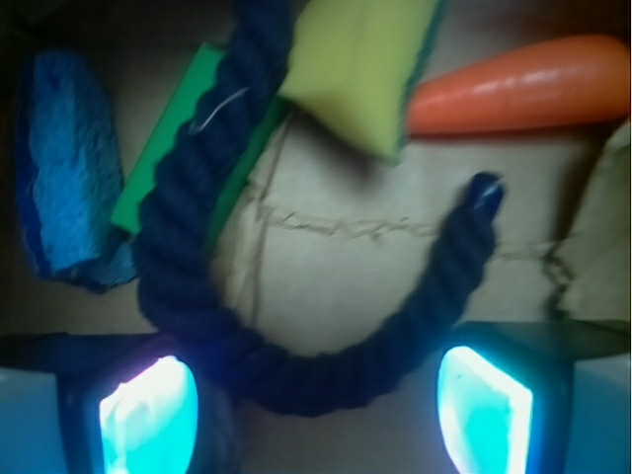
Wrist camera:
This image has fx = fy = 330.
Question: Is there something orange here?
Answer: Yes, there is a smooth, tapered orange object.

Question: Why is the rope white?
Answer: It's dark blue, not white.

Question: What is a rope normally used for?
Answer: A rope is normally used for tying, pulling or lifting things.

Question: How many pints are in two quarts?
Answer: There are four pints in two quarts.

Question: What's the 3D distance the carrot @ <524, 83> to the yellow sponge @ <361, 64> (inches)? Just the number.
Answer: 2.2

